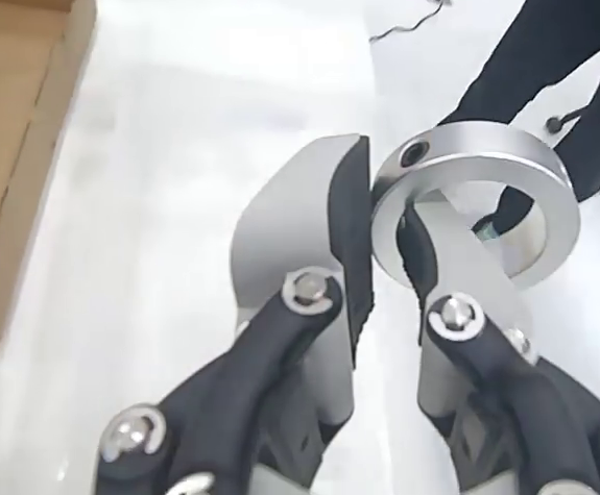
Operator: The point at column 161, row 255 is how far from the camera? A rough figure will do.
Robot: roughly 15 inches
Operator: Please report the distance between the lens and the point at column 358, row 436. A rough figure will do.
Robot: roughly 14 inches
Operator: Find out if the point at column 408, row 57 is farther than 200 inches from the camera
Robot: nope
Operator: At what distance from the camera does the point at column 209, row 164 appear? A rough figure will do.
Robot: roughly 17 inches
Operator: Determine whether the point at column 148, row 281 is located at a distance greater than 8 inches from the camera.
Robot: yep
